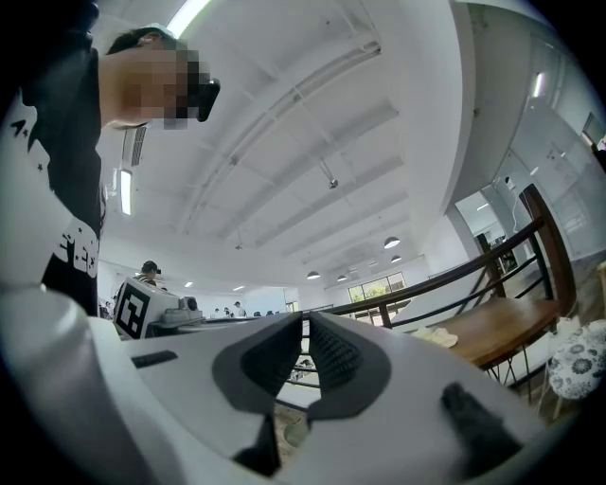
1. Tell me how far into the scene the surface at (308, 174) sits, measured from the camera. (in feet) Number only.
10.5
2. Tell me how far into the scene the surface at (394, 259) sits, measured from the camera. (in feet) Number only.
20.4
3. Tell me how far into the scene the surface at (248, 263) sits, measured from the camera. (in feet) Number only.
17.2
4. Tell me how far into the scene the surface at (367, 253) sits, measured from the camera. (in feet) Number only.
21.9
